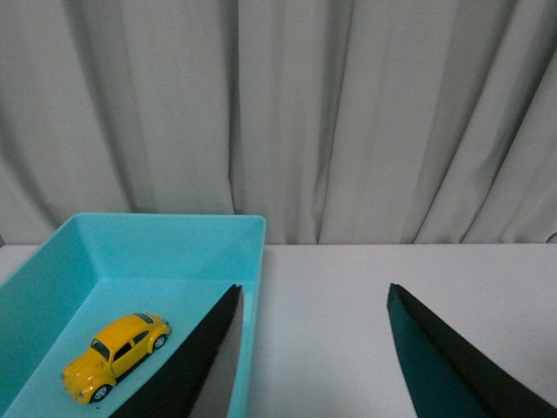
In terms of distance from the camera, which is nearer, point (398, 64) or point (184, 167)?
point (398, 64)

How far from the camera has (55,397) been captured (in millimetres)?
327

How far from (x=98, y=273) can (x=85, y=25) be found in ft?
0.989

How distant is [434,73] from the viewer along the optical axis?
38.9 cm

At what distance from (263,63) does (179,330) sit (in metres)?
0.314

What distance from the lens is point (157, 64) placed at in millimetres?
383

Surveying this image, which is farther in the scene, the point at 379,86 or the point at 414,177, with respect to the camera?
the point at 414,177

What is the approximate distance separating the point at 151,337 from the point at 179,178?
0.207 metres

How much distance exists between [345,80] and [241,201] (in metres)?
0.213

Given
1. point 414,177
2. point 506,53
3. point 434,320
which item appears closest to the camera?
point 434,320

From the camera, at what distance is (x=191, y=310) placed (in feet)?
1.385

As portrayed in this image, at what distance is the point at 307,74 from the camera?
39.5 centimetres

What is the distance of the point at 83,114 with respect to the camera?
0.410 meters

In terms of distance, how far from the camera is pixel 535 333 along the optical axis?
1.324 ft

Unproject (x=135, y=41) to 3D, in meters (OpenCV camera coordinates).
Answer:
(-0.154, -0.186, 0.370)

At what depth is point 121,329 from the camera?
0.342m

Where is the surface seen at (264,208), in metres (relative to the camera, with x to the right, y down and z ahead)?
(-0.020, -0.008, 0.497)

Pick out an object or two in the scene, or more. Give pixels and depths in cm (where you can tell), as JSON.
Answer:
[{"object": "turquoise bin", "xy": [175, 228]}, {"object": "yellow beetle toy", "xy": [116, 355], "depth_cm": 32.4}]
